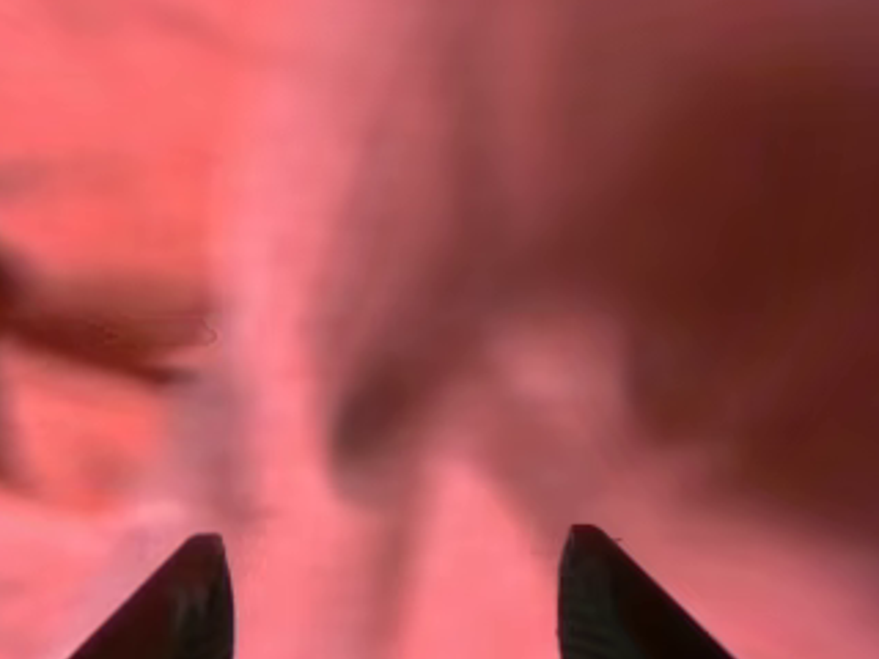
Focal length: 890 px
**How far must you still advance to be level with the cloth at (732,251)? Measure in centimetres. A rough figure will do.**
4

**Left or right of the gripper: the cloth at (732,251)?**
right

